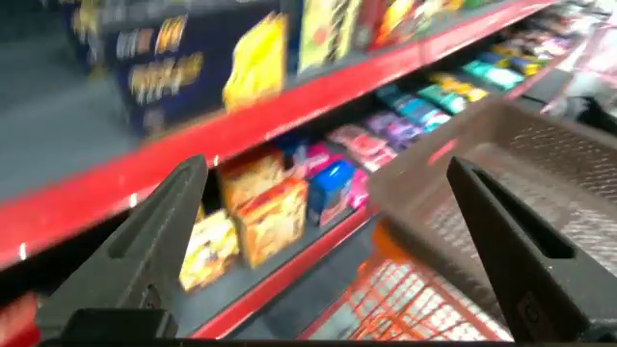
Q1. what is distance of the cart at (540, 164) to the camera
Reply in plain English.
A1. About 469 mm from the camera.

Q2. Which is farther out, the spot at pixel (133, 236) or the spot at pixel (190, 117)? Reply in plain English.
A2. My answer is the spot at pixel (190, 117).

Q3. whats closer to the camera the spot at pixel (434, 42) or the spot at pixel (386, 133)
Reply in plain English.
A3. That would be the spot at pixel (434, 42).

